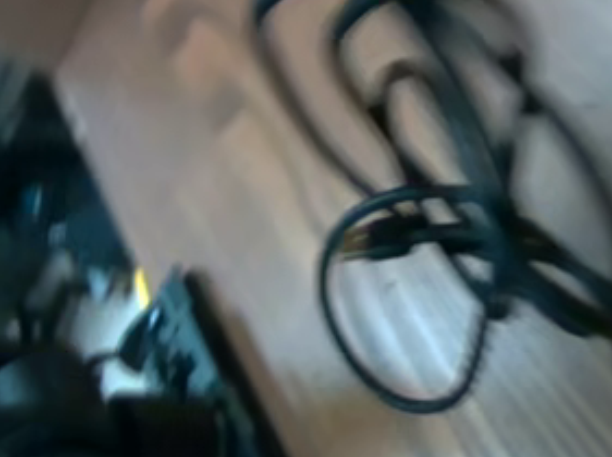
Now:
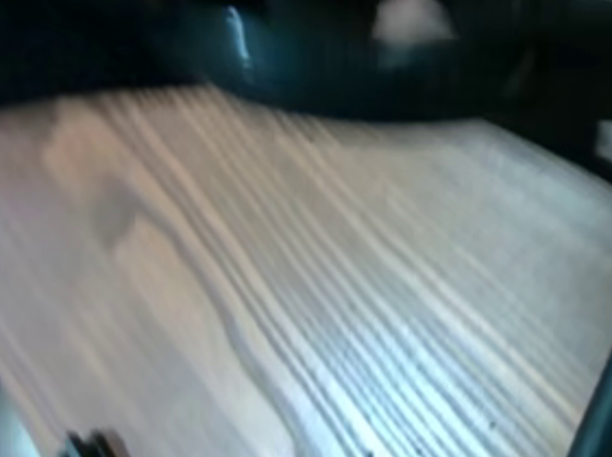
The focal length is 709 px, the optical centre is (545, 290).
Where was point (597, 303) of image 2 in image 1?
[558, 177]
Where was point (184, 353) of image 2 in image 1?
[265, 212]
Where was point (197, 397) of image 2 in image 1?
[270, 244]
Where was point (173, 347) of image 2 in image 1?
[257, 207]
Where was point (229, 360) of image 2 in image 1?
[298, 216]
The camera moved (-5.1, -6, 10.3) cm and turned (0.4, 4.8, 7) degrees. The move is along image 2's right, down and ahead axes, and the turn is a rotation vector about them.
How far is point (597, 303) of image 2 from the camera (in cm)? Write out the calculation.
Same point in image 1: (558, 177)
Lens distortion: small
Without the rotation = (558, 177) rotated by (-0.4, -4.8, -7) degrees = (485, 185)
Parallax in y = 185 - 303 = -118 px
Pixels from centre = 185 - 290 = -105 px
Depth = (focal length * move down - pixels from centre * move ahead) / parallax = (709 * (-6) - (-105) * 10.3) / (-118) = (-4254 - (-1081.5)) / (-118) = -3172.5 / (-118) = 26.9 cm
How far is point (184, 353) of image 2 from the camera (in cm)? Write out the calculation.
Same point in image 1: (265, 212)
Lens distortion: small
Without the rotation = (265, 212) rotated by (-0.4, -4.8, -7) degrees = (187, 254)
Parallax in y = 254 - 353 = -99 px
Pixels from centre = 254 - 290 = -36 px
Depth = (focal length * move down - pixels from centre * move ahead) / parallax = (709 * (-6) - (-36) * 10.3) / (-99) = (-4254 - (-370.8)) / (-99) = -3883.2 / (-99) = 39.2 cm
